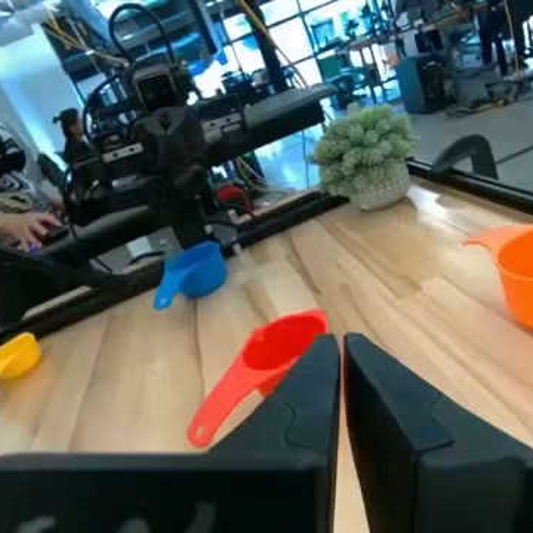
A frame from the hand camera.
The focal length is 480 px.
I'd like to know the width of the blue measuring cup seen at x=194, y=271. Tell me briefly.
Probably around 3.5 inches.
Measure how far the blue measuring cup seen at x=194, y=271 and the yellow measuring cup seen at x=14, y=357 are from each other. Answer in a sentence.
That's roughly 10.5 inches.
